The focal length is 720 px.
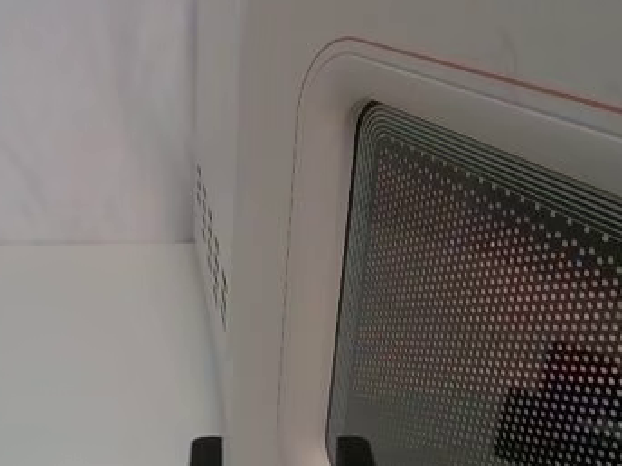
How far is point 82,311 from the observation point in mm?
473

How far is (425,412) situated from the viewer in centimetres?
20.2

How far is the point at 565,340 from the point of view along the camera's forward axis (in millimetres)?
155

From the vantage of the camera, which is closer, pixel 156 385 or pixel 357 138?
pixel 357 138

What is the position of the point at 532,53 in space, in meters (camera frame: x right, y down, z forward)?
(0.041, -0.034, 0.139)

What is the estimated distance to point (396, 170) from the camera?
0.197 meters

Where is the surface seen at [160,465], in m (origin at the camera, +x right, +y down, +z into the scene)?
(-0.076, 0.116, 0.355)

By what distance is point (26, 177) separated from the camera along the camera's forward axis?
0.534 metres

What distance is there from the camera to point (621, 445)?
14.7 centimetres

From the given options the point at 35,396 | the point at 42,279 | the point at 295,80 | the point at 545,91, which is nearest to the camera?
the point at 545,91

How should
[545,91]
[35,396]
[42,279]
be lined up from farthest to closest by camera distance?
[42,279] → [35,396] → [545,91]

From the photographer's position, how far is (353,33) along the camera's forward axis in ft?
0.628

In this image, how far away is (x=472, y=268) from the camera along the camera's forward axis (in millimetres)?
177

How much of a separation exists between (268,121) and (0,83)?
13.68 inches

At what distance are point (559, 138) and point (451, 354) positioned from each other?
0.071 m

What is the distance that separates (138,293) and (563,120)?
0.407m

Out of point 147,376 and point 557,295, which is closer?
point 557,295

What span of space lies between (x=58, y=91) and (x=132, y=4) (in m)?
0.084

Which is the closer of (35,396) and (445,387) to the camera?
(445,387)

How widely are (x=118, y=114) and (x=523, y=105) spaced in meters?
0.432

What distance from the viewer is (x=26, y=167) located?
0.530m

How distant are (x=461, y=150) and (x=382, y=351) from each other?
0.073 m

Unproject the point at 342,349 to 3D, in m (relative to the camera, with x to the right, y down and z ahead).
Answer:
(0.010, 0.038, 0.238)
